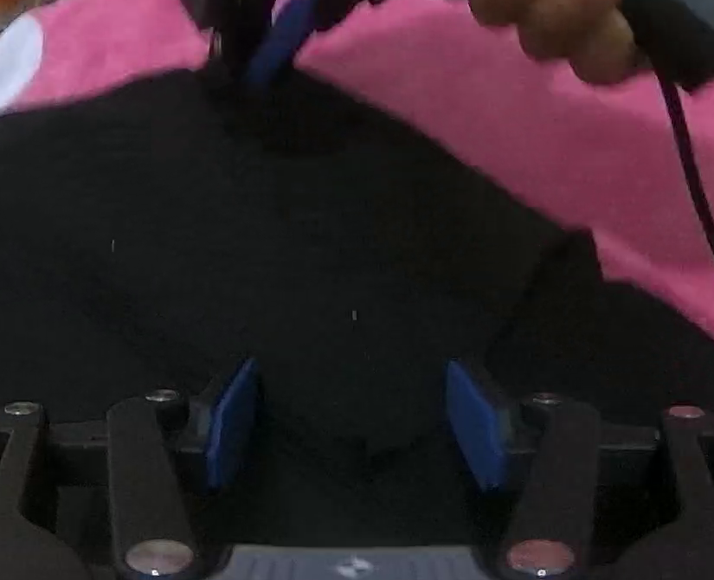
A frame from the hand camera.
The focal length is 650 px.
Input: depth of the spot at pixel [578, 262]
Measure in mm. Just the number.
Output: 163
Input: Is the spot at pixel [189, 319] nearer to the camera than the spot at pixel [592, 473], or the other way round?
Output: spot at pixel [592, 473]
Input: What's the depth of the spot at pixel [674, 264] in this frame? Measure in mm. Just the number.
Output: 168
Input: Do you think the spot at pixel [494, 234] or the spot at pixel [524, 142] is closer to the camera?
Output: spot at pixel [494, 234]
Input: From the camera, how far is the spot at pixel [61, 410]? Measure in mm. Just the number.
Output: 138
